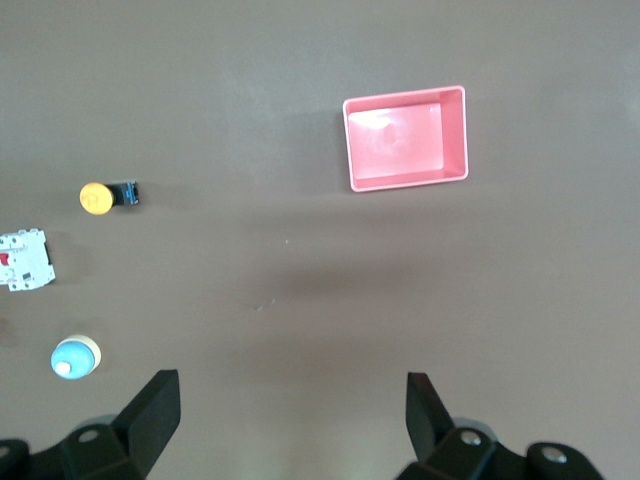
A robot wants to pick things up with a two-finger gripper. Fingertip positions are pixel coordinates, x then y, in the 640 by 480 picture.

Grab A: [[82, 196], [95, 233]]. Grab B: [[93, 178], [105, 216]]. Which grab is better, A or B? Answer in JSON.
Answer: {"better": "B", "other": "slips"}

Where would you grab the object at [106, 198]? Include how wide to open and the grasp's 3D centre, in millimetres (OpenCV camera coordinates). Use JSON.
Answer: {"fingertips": [[102, 173], [115, 218]], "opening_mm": 57, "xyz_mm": [-267, -57, 481]}

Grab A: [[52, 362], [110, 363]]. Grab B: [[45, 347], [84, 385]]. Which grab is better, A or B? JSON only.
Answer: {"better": "A", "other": "slips"}

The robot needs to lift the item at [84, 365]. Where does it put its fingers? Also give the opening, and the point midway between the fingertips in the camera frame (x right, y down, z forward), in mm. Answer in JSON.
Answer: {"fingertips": [[60, 334], [100, 372]], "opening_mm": 83, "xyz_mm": [-369, 171, 585]}

